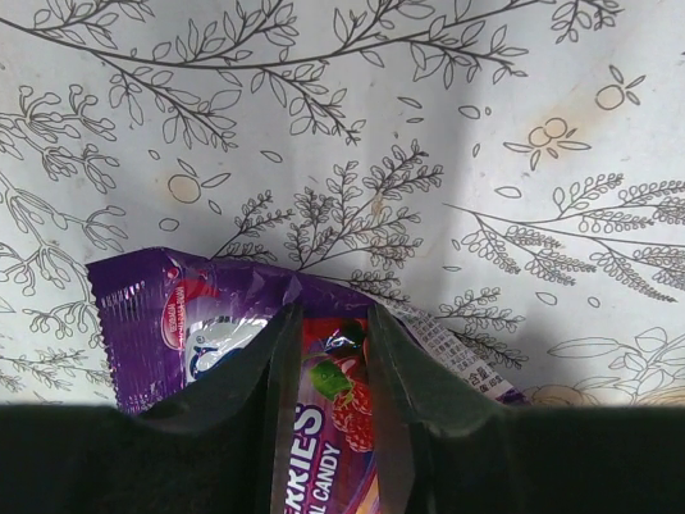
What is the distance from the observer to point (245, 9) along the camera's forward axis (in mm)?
109

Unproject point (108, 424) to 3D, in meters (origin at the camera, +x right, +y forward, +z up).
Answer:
(-0.016, 0.034, -0.011)

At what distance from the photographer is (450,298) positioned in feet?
0.481

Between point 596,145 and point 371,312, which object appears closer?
point 596,145

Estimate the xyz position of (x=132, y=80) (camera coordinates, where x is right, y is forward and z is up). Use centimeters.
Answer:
(-5.1, 12.1, 4.3)

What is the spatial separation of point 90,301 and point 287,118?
0.097m

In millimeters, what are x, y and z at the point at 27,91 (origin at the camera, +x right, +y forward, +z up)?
(-81, 126, 42)

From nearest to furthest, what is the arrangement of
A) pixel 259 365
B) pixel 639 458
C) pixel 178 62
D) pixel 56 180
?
pixel 639 458 < pixel 259 365 < pixel 178 62 < pixel 56 180

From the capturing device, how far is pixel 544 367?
15.8cm

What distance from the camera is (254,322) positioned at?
0.142 metres

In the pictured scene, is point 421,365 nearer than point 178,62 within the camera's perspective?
Yes

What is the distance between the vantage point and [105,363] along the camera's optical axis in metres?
0.183

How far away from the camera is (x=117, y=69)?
12.0 cm

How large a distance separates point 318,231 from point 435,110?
46 mm

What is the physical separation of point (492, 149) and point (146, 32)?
8.6cm

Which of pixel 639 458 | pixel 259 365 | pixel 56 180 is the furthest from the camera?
pixel 56 180

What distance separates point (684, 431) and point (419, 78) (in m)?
0.095

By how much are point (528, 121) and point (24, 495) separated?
115 mm

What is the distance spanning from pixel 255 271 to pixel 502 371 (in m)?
0.085

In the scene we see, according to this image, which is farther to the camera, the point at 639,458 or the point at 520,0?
the point at 520,0

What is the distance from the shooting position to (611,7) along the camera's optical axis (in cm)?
10.0

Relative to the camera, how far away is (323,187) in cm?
13.1

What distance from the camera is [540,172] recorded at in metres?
0.122
